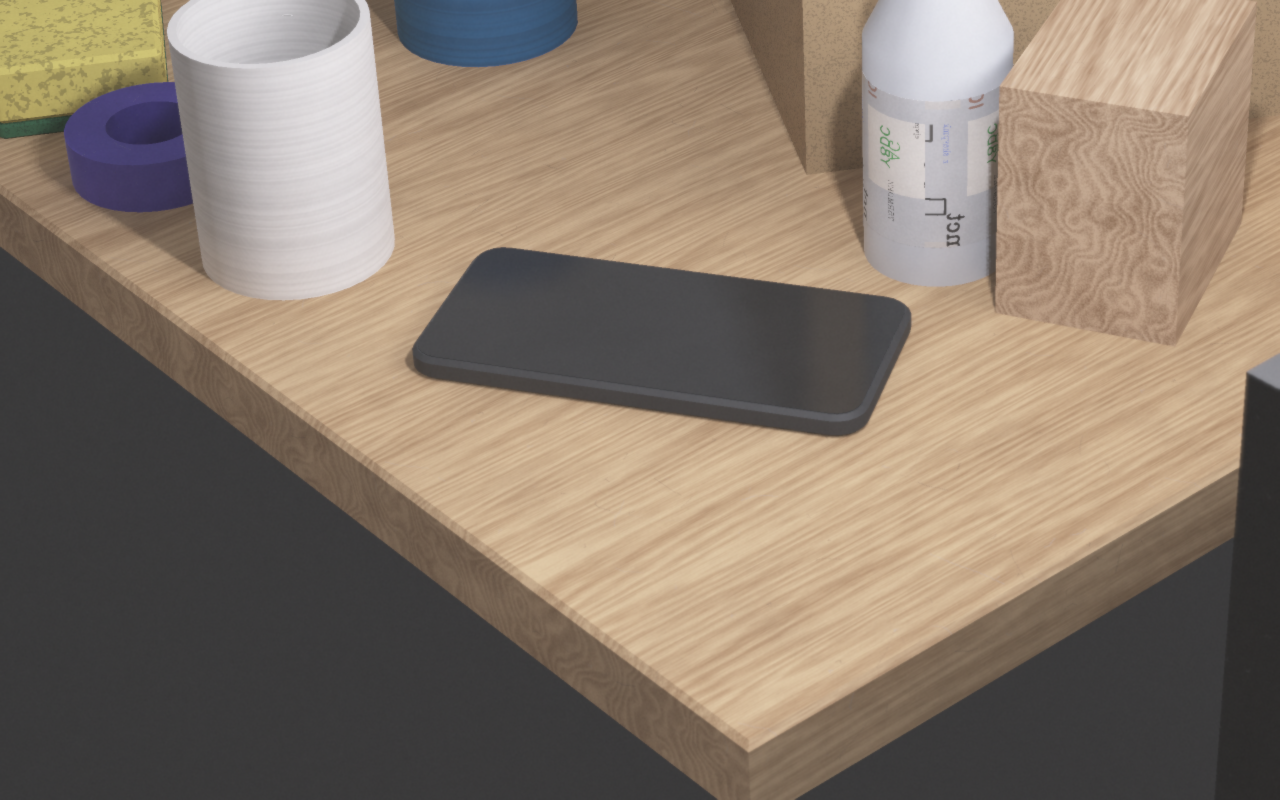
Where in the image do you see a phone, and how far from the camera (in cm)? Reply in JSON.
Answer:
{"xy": [666, 340], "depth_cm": 95.9}

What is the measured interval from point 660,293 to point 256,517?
1.44 metres

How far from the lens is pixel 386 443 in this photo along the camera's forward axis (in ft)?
3.06

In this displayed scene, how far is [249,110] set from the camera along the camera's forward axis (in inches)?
38.06

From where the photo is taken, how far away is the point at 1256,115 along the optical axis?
1076 mm

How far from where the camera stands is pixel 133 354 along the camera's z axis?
258.9cm

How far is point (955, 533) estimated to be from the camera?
0.88 meters

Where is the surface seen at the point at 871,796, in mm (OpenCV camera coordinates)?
(159, 273, 2073)

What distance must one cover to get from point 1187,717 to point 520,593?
4.355ft

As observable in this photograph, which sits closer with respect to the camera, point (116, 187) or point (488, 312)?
point (488, 312)

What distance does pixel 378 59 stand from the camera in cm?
114.8

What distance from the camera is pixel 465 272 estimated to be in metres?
1.00

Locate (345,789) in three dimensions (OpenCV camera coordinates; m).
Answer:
(-0.206, 0.272, 2.106)

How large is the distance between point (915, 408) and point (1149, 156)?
0.345 feet

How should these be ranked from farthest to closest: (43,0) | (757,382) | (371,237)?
1. (43,0)
2. (371,237)
3. (757,382)

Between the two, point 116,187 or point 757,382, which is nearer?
point 757,382

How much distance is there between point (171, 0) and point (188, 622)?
113.3 centimetres

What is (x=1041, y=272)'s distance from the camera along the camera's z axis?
0.96 meters

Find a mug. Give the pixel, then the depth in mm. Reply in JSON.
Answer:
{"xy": [283, 143], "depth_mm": 973}
